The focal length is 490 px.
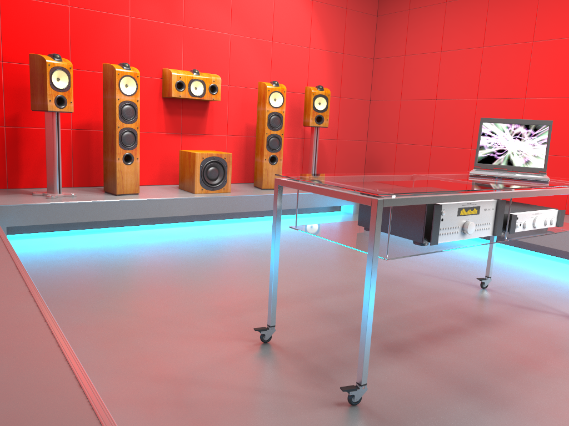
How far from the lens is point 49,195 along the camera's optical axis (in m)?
3.67

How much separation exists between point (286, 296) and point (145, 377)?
3.34 ft

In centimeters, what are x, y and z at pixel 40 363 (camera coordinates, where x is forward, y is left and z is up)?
(124, 61, -38)

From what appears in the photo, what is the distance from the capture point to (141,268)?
2.91 m

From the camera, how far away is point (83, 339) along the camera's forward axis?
195 cm

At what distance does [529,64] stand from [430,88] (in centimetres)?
111

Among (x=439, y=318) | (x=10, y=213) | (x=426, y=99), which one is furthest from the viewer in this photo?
(x=426, y=99)

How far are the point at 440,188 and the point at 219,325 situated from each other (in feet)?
3.62

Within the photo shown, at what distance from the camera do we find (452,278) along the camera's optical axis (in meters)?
3.07

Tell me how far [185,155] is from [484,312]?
2.89m

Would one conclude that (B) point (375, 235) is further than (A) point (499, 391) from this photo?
No

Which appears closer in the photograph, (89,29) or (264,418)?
(264,418)

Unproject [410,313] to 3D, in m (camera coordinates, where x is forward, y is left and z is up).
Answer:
(2.42, -0.62, -0.50)

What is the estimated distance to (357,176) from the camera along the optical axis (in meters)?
2.01

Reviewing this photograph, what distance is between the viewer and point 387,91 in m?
5.89

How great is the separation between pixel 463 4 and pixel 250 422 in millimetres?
4868

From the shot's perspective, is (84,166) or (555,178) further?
(84,166)

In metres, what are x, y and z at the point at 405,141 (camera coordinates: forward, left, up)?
(5.71, -1.41, 0.83)

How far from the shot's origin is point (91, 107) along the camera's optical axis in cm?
427

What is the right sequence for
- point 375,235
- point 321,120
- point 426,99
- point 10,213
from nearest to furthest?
point 375,235
point 10,213
point 321,120
point 426,99

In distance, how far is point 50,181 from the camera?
376 centimetres

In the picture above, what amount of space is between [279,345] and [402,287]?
109 cm

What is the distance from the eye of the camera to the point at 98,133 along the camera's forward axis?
4.34 m
